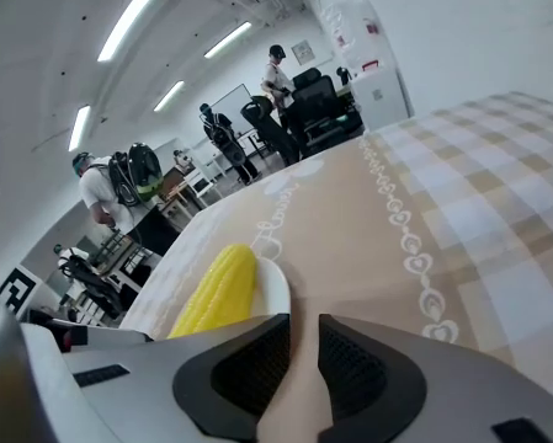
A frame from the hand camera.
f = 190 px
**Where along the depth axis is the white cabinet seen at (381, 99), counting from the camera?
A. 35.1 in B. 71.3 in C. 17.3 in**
A

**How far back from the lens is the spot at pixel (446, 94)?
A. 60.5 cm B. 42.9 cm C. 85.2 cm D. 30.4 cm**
B

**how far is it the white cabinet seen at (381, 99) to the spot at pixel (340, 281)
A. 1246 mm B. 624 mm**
A

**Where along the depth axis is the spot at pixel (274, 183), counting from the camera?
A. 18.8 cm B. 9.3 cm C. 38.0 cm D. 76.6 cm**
C

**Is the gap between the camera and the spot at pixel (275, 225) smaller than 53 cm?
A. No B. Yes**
B

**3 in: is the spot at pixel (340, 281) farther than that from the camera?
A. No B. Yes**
B

